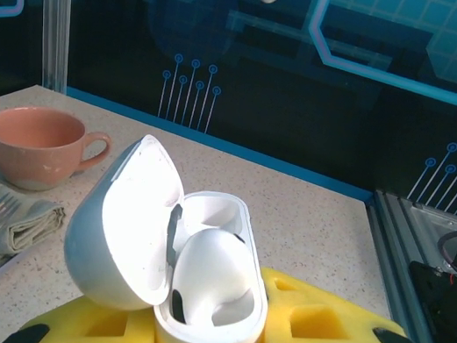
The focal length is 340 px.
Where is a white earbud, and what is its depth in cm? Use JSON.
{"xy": [215, 266], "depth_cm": 6.2}
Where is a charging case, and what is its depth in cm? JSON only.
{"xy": [131, 228], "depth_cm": 6.2}
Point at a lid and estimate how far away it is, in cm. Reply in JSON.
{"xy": [143, 202], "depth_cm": 7.3}
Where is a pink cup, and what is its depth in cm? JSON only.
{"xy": [33, 162], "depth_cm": 39.1}
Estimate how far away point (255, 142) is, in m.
0.709
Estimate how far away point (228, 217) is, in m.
0.100
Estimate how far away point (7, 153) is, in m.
0.384
